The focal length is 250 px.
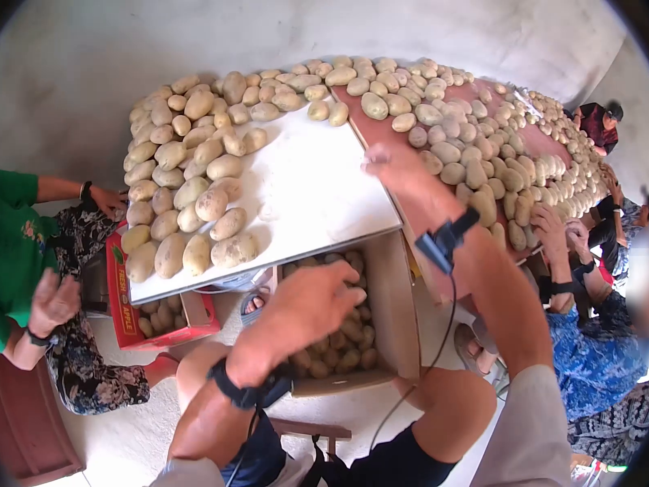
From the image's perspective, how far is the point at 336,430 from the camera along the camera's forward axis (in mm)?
637

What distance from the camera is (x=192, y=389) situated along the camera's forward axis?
0.829ft

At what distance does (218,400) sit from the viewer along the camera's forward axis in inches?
8.07

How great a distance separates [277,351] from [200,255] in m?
0.268

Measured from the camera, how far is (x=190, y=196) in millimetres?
438

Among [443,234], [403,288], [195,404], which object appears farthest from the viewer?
[403,288]

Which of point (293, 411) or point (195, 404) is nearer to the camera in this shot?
point (195, 404)

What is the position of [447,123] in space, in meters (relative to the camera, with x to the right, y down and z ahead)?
(0.311, -0.302, 0.520)

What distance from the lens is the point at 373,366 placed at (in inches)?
26.68

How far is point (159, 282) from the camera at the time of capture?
39.7 centimetres

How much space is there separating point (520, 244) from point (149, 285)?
0.831 metres

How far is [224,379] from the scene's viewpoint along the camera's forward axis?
0.213 meters

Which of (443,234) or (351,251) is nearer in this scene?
(443,234)

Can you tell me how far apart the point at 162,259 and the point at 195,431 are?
1.010ft

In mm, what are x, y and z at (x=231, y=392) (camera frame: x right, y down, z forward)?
(-94, 153, 209)

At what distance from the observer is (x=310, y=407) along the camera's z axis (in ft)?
2.247

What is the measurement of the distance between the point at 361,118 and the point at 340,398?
0.849 metres

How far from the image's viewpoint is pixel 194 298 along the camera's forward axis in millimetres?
631

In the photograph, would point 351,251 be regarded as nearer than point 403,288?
No

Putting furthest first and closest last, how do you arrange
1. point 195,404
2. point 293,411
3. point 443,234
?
1. point 293,411
2. point 443,234
3. point 195,404

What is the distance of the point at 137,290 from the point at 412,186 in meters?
0.533

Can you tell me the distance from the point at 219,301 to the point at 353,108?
720 mm

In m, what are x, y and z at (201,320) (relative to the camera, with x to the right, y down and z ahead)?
(-0.356, 0.225, 0.638)
